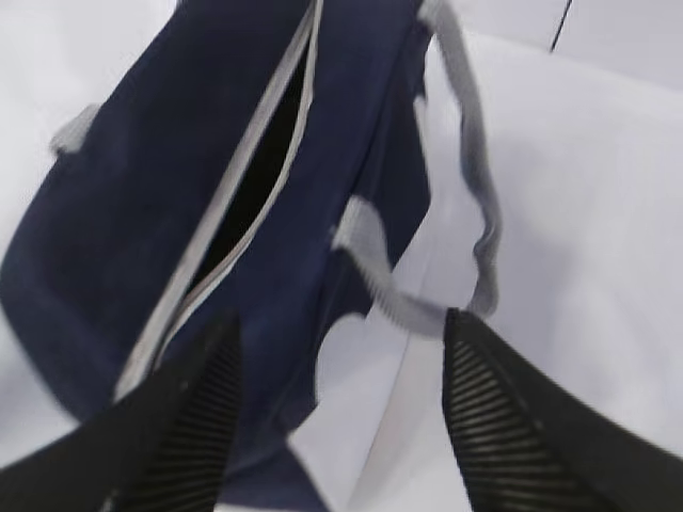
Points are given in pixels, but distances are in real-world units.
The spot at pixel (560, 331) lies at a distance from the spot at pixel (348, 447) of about 16.9 centimetres.
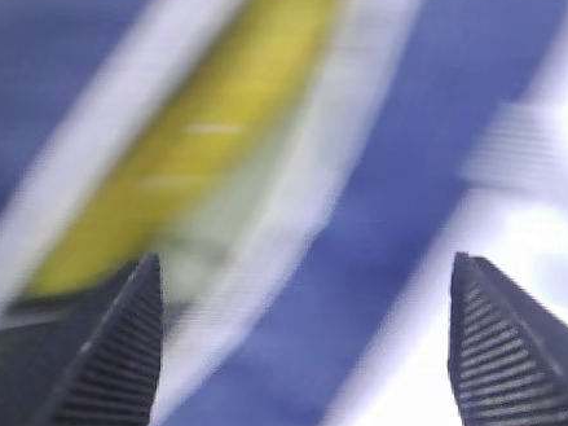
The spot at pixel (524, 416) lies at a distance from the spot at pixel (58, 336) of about 6.5 centimetres.
